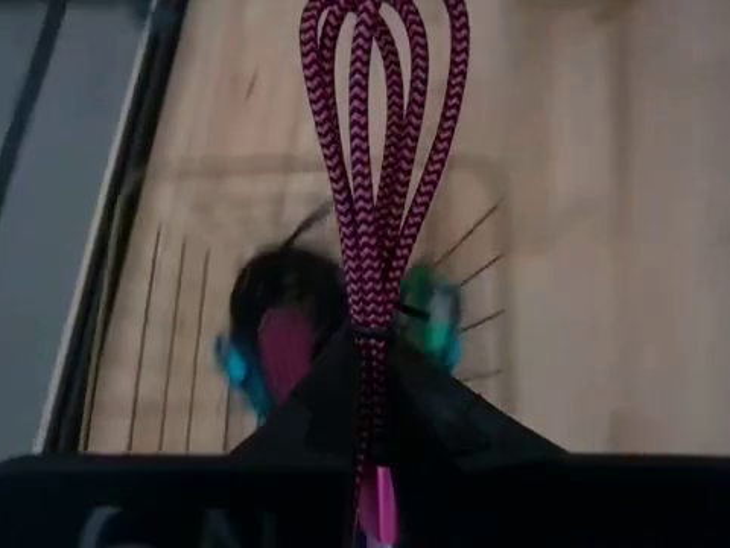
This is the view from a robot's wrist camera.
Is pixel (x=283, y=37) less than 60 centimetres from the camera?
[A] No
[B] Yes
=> B
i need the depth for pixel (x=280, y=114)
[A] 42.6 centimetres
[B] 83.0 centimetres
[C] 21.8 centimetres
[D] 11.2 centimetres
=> A
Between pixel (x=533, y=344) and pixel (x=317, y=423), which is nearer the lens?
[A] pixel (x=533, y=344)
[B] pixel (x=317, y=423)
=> B
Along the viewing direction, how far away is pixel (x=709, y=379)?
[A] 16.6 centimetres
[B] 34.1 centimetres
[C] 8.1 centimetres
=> B
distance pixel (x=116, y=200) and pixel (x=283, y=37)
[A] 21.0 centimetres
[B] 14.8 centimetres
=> A
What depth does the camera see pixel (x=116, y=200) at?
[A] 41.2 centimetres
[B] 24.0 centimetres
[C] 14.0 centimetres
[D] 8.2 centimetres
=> A
